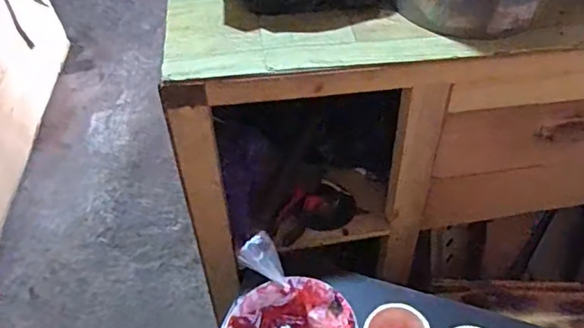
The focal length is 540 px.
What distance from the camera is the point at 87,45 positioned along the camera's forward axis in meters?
2.64

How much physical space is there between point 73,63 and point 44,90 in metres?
0.37

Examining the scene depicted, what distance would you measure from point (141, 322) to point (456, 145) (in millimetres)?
1179

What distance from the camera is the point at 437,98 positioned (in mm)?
652

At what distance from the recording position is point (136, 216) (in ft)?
6.05

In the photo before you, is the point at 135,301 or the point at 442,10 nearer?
the point at 442,10

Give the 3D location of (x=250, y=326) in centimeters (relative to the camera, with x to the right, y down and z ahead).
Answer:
(-4.6, 19.3, 66.8)

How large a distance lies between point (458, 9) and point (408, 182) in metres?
0.27

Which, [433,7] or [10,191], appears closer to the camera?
[433,7]

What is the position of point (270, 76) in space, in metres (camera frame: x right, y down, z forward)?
(-0.022, -0.099, 0.604)

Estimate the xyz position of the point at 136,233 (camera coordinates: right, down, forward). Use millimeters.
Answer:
(-479, 213, 1802)

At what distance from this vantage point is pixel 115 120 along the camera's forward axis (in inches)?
84.62

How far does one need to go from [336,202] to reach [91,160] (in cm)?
138.8

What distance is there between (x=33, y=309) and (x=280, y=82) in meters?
1.36

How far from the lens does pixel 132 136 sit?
6.842 ft

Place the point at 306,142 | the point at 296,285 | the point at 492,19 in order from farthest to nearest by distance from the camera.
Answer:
the point at 306,142
the point at 296,285
the point at 492,19

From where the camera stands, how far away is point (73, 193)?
1918 mm

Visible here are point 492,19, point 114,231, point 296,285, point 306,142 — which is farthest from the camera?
point 114,231

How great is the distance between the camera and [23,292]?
168.6cm

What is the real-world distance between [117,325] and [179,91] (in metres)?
1.18

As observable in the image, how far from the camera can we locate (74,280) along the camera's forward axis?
169.8 cm

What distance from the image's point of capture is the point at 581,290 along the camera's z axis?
0.85 metres

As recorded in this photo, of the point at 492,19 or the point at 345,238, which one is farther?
the point at 345,238
